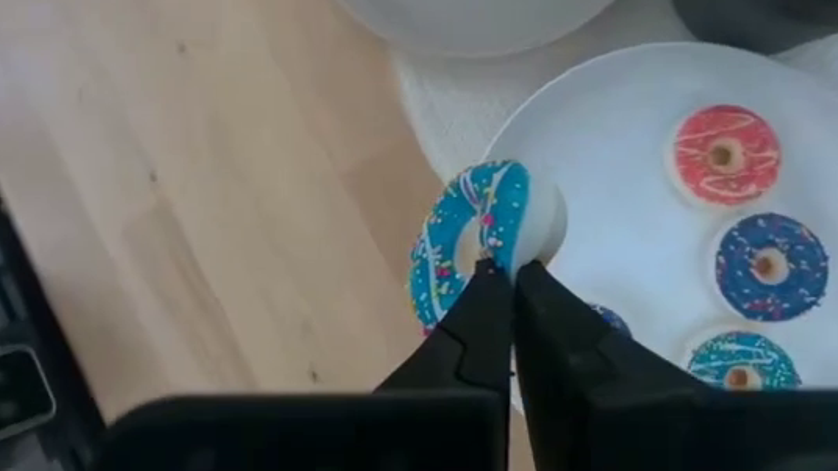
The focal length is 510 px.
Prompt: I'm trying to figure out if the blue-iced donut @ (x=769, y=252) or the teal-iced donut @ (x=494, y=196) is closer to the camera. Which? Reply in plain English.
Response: From the camera's viewpoint, the closer of the blue-iced donut @ (x=769, y=252) and the teal-iced donut @ (x=494, y=196) is the teal-iced donut.

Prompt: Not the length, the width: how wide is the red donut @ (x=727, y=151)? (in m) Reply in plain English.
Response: Measured across, the red donut @ (x=727, y=151) comes to 0.045 meters.

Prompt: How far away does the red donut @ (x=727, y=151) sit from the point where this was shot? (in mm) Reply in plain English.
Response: Measured from the camera, the red donut @ (x=727, y=151) is 228 millimeters away.

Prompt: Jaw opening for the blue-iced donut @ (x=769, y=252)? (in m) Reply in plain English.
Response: The width across the blue-iced donut @ (x=769, y=252) works out to 0.047 meters.

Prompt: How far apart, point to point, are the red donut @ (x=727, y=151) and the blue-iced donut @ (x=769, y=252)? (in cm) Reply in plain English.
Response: The distance of the red donut @ (x=727, y=151) from the blue-iced donut @ (x=769, y=252) is about 4.8 centimeters.

